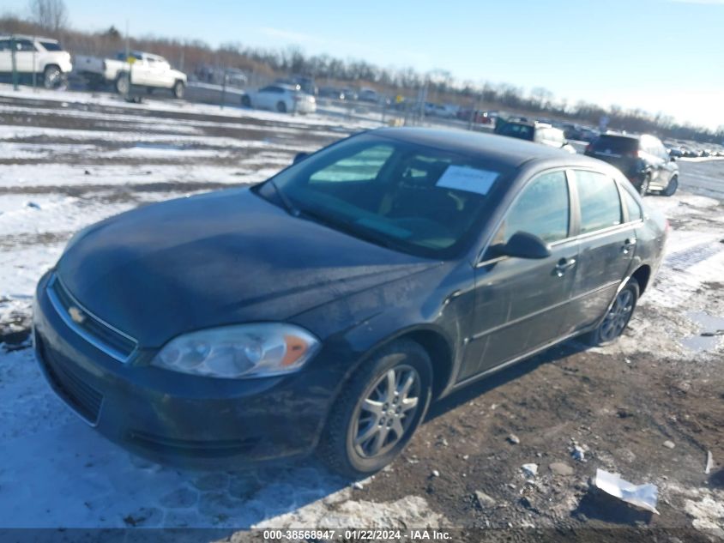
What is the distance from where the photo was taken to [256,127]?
67.6 feet

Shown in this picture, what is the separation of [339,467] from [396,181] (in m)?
1.87

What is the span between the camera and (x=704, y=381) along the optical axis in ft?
16.3

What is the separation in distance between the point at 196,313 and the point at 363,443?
1.09m

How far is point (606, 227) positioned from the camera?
14.8 feet

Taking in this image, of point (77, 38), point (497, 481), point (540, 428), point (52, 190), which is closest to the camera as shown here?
point (497, 481)

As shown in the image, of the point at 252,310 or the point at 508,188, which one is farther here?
the point at 508,188

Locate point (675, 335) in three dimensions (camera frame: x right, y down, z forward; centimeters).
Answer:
(304, 62, 590)

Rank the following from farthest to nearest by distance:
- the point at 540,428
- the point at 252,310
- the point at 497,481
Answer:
1. the point at 540,428
2. the point at 497,481
3. the point at 252,310

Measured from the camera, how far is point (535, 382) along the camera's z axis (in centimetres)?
456

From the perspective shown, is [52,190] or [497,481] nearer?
[497,481]

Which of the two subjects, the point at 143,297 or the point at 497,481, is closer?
the point at 143,297

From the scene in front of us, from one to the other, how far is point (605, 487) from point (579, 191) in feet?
6.50

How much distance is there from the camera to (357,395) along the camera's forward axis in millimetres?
2820

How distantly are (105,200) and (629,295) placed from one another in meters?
6.40

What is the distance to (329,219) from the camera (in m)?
3.64

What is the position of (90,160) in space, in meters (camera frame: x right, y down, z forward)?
(-4.72, -1.92, 10.57)

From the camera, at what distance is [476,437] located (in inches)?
146

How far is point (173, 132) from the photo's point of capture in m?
15.7

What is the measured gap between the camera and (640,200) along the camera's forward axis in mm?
5220

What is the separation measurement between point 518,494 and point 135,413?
1994 millimetres

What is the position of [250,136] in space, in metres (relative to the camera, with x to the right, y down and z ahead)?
(-3.16, -3.83, 17.31)

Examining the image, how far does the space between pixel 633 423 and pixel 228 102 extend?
31.5 m
